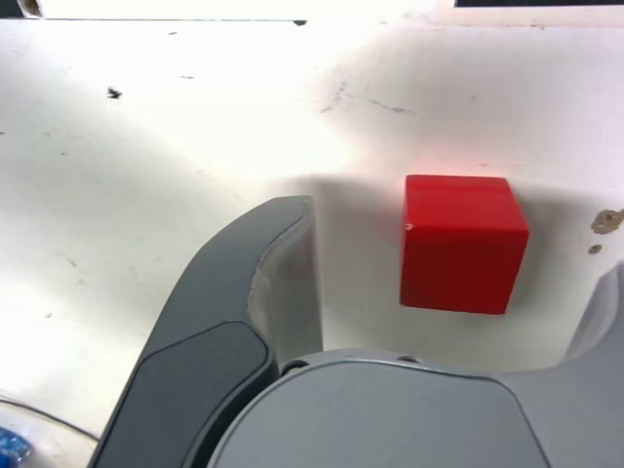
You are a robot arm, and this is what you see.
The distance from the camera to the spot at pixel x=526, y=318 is 193 millimeters.
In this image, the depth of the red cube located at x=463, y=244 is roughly 129 millimeters.
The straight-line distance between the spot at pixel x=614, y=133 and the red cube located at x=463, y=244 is 71 millimeters.
